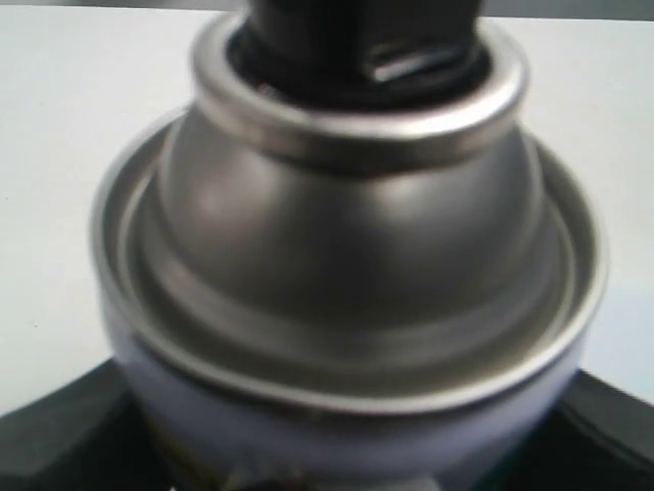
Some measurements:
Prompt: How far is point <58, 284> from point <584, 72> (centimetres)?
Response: About 36.7 cm

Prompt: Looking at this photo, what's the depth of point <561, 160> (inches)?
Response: About 11.3 in

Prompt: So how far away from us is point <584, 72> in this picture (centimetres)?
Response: About 37.2 cm

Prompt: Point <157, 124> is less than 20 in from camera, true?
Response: Yep

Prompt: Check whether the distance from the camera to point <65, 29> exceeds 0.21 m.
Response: Yep

